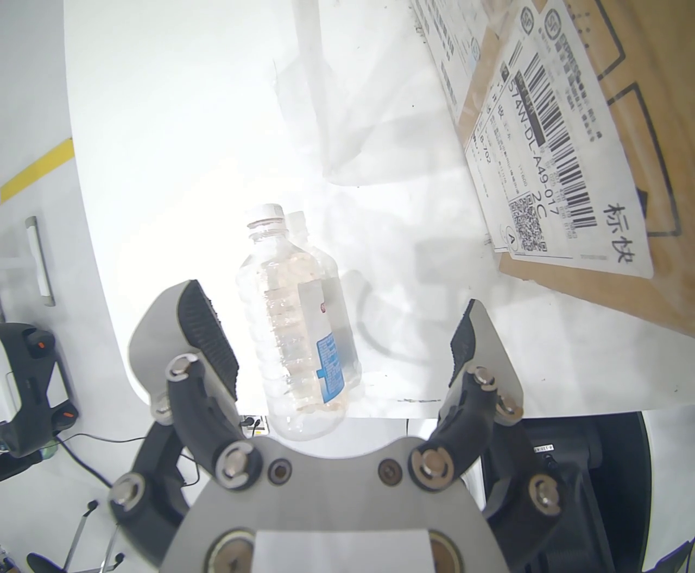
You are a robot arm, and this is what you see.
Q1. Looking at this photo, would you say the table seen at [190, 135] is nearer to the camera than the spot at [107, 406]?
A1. Yes.

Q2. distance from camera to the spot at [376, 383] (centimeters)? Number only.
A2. 23.4

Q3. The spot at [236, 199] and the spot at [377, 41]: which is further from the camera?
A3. spot at [236, 199]

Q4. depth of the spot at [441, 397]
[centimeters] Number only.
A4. 22.1

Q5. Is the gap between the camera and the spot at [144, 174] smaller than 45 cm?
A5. Yes.

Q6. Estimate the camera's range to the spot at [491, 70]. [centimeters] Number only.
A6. 10.6

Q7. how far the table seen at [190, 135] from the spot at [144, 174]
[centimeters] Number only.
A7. 7.2

